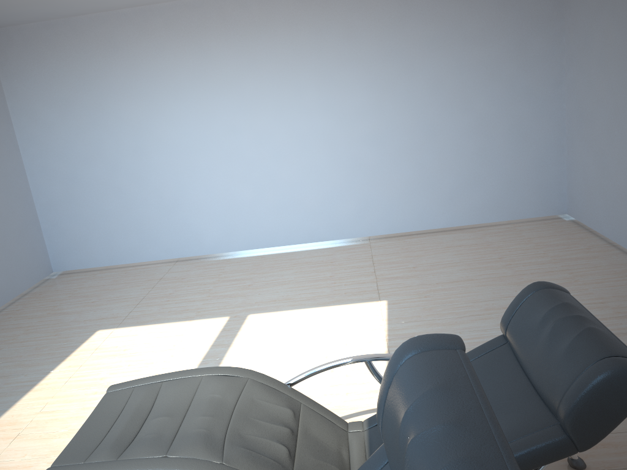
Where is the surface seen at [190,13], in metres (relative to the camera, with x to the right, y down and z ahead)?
(-1.34, -2.42, 5.93)

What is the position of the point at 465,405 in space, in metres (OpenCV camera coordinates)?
(0.29, 0.32, 1.02)

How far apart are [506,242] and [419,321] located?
6.73 ft

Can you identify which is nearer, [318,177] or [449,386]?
[449,386]

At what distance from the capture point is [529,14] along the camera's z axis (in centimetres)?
577

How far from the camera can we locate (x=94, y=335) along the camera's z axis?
4.81 m

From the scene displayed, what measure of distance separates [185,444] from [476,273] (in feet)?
12.1

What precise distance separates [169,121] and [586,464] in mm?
5309

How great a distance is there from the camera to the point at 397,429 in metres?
1.12

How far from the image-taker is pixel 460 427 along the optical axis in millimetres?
952

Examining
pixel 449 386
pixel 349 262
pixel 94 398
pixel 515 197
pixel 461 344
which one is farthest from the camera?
pixel 515 197

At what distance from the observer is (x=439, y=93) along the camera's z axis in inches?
237

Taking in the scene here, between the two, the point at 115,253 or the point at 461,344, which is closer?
the point at 461,344

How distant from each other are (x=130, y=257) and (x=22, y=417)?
3.28 m

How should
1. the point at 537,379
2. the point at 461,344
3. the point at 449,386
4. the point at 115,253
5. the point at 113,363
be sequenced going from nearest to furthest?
the point at 449,386
the point at 461,344
the point at 537,379
the point at 113,363
the point at 115,253

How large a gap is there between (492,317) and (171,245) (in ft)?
13.3

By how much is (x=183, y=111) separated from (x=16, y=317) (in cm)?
281

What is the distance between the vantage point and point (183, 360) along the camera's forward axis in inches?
162

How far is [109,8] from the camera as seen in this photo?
19.2ft

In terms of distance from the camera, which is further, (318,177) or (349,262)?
(318,177)

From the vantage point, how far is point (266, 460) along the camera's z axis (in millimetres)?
1956

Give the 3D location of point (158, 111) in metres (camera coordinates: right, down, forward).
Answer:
(-1.78, -1.42, 6.24)

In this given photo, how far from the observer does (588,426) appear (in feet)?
5.37
